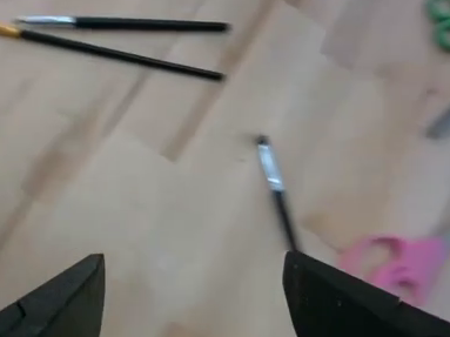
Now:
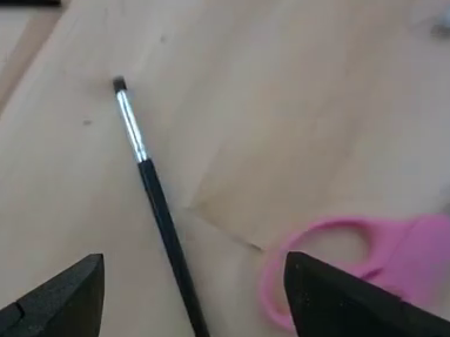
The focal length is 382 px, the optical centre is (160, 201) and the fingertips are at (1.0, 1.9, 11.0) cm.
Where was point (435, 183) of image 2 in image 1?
[430, 219]
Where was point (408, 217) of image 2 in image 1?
[417, 237]
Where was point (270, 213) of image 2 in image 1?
[345, 229]
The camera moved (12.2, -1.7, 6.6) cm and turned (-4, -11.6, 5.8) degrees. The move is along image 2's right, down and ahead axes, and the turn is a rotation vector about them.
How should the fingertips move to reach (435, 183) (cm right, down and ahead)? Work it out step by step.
Same point in image 1: (430, 219)
Lens distortion: small
Without the rotation = (430, 219) rotated by (4, 11.6, -5.8) degrees = (567, 156)
Disparity in x = 567 - 435 = 132 px
Pixels from centre = 567 - 160 = 407 px
Depth = (focal length * move right - pixels from centre * move ahead) / disparity = (382 * 12.2 - 407 * 6.6) / 132 = (4660.4 - 2686.2) / 132 = 1974.2 / 132 = 15.0 cm
Right of the camera = (x - centre x) * depth / focal length = (435 - 160) * 15.0 / 382 = 10.8 cm
Down from the camera = (y - centre y) * depth / focal length = (183 - 201) * 15.0 / 382 = -0.7 cm
From the fingertips = (right, down, depth) - fingertips = (10.8, -0.7, 15.0) - (1.0, 1.9, 11.0) = (9.8, -2.6, 4.0) cm
Is that point where the fingertips would close? no
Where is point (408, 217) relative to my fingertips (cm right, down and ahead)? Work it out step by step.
Same point in image 1: (417, 237)
Lens distortion: small
Without the rotation = (417, 237) rotated by (4, 11.6, -5.8) degrees = (550, 179)
Disparity in x = 550 - 408 = 142 px
Pixels from centre = 550 - 160 = 390 px
Depth = (focal length * move right - pixels from centre * move ahead) / disparity = (382 * 12.2 - 390 * 6.6) / 142 = (4660.4 - 2574) / 142 = 2086.4 / 142 = 14.7 cm
Right of the camera = (x - centre x) * depth / focal length = (408 - 160) * 14.7 / 382 = 9.5 cm
Down from the camera = (y - centre y) * depth / focal length = (217 - 201) * 14.7 / 382 = 0.6 cm
From the fingertips = (right, down, depth) - fingertips = (9.5, 0.6, 14.7) - (1.0, 1.9, 11.0) = (8.5, -1.3, 3.7) cm
Is that point where the fingertips would close? no
